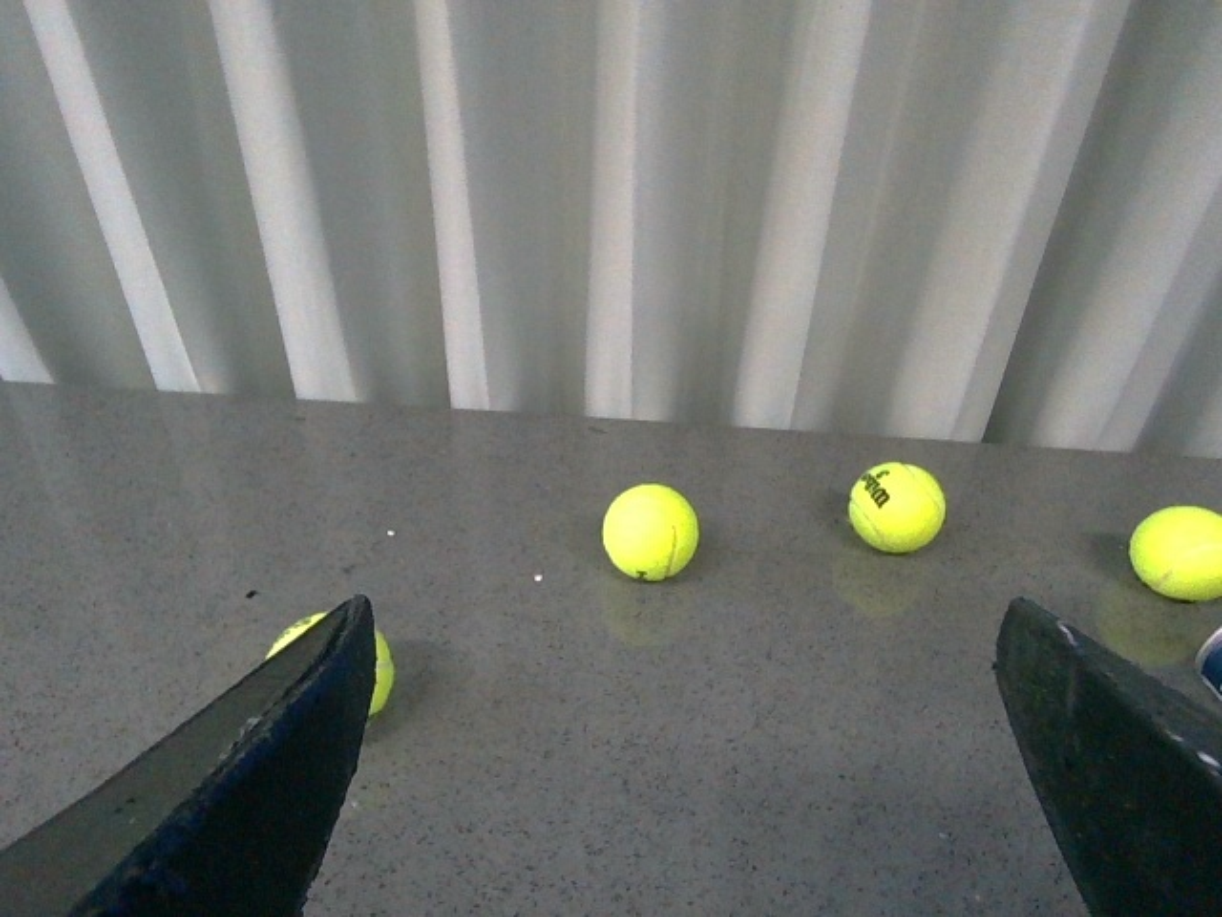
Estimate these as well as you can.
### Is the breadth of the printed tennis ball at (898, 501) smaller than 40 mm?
No.

